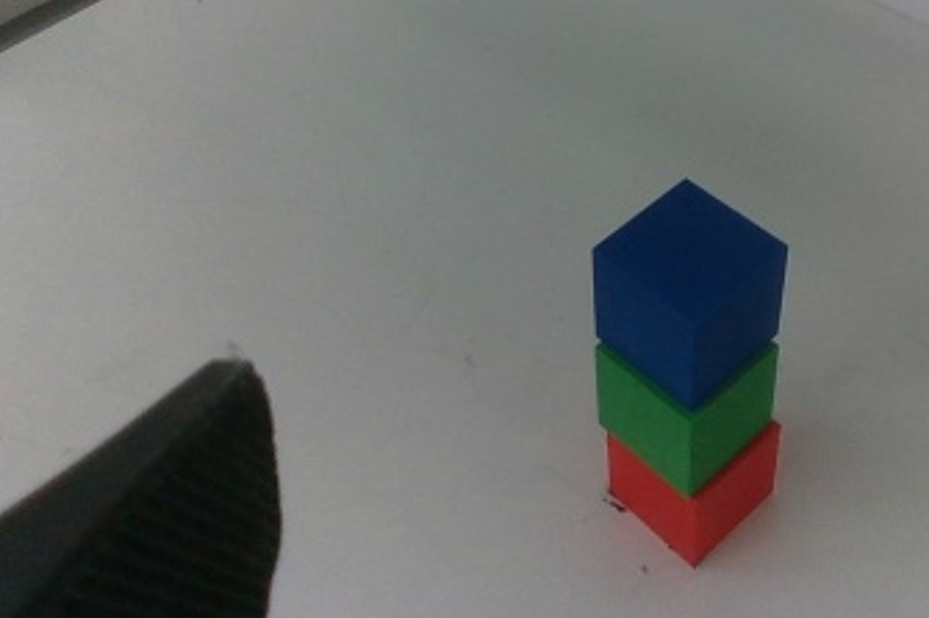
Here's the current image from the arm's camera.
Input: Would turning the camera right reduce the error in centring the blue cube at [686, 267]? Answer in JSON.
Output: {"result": "yes"}
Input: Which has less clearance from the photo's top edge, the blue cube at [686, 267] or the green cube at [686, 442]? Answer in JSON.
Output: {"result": "the blue cube"}
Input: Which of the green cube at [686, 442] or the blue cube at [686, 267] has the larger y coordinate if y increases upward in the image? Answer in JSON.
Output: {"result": "the blue cube"}
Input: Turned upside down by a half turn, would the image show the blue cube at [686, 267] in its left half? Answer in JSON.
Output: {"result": "yes"}
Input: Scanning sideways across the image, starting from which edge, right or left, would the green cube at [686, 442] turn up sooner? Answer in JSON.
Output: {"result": "right"}
